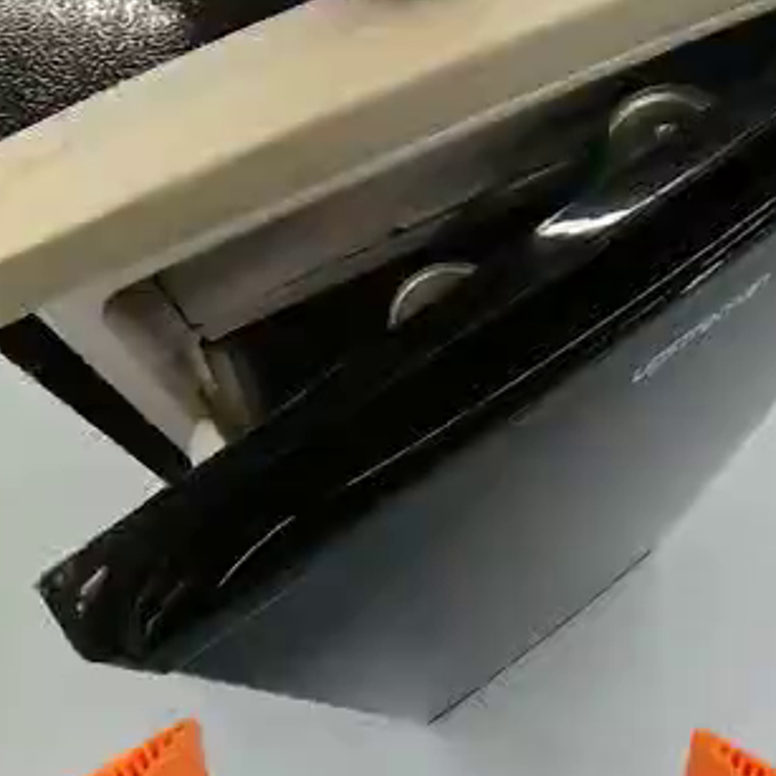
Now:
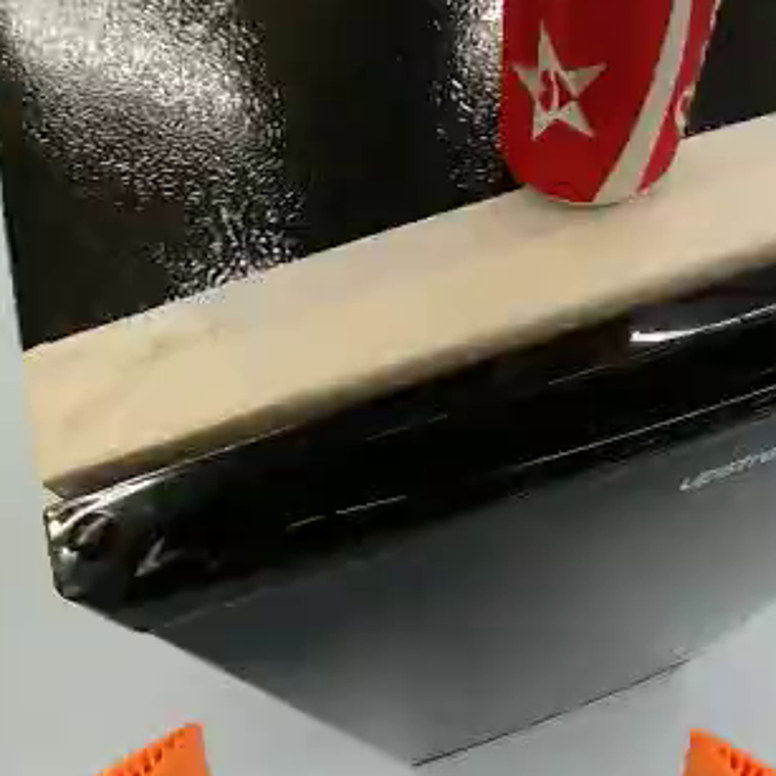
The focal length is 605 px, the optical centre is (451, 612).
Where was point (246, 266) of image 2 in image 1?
[105, 84]
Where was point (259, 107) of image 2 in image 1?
out of view
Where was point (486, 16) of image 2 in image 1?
out of view
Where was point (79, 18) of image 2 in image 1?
out of view
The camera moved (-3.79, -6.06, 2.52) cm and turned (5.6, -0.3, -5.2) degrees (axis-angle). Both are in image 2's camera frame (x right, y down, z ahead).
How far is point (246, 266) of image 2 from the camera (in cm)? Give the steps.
In image 1: (105, 84)
Lens distortion: too large to triangulate
Depth by eye ≈ 20.7 cm
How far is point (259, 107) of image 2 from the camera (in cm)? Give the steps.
In image 1: out of view, so can't triangulate
Depth by eye ≈ 23.1 cm
